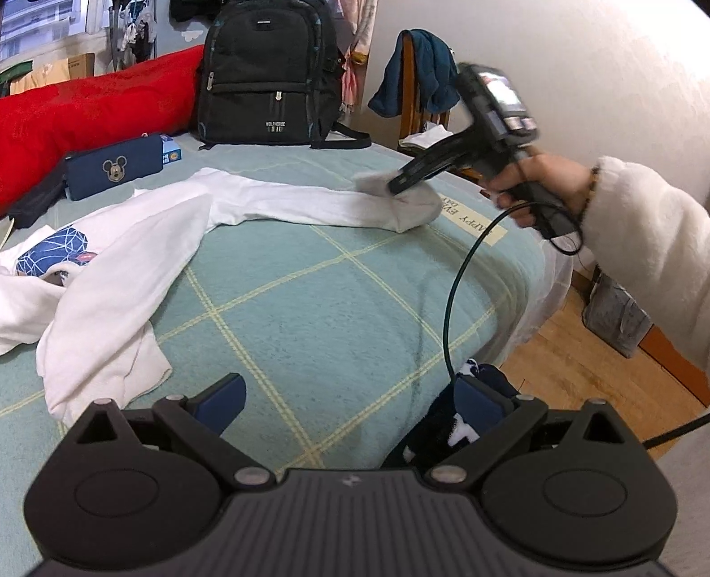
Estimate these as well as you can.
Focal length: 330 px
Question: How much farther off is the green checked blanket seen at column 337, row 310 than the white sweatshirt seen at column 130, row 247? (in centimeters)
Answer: 7.5 centimetres

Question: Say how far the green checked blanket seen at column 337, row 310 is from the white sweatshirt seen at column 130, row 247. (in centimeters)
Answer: 18.7 centimetres

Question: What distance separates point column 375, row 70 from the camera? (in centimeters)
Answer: 170.5 centimetres

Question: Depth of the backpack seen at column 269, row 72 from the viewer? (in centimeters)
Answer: 61.8 centimetres

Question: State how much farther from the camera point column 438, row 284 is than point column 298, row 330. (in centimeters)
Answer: 8.9 centimetres

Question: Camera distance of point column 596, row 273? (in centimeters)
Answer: 124.7 centimetres

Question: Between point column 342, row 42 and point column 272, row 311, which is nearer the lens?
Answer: point column 272, row 311

